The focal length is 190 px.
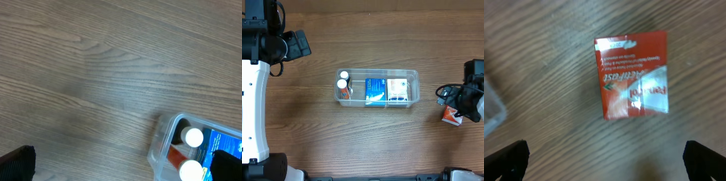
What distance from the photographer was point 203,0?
42.1 centimetres

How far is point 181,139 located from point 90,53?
24.2 cm

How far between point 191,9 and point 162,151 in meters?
0.32

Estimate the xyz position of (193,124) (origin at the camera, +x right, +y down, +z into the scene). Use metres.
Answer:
(0.161, 0.076, 0.414)

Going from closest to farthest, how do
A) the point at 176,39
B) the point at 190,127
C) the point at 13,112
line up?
the point at 190,127 → the point at 13,112 → the point at 176,39

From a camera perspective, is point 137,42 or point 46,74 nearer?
point 46,74

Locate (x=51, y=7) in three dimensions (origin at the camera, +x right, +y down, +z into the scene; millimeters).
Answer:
(-142, -171, 381)

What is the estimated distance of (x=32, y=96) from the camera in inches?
14.63

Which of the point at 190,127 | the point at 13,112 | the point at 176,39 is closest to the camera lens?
the point at 190,127

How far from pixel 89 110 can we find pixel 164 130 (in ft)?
0.53

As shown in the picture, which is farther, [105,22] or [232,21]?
[232,21]

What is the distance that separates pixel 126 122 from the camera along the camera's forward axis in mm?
393

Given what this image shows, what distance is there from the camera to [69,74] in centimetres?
38.1

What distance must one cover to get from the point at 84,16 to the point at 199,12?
0.26 meters

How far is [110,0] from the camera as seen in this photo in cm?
39.5

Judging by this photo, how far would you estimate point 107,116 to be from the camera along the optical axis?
1.274 ft

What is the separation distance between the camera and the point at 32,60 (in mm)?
373

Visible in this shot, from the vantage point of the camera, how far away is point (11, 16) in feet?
1.22

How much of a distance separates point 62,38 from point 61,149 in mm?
227

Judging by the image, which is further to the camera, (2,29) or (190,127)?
(2,29)

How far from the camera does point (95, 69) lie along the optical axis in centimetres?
38.8

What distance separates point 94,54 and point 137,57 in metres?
0.09

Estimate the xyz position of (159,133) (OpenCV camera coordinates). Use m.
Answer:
(0.082, 0.092, 0.398)
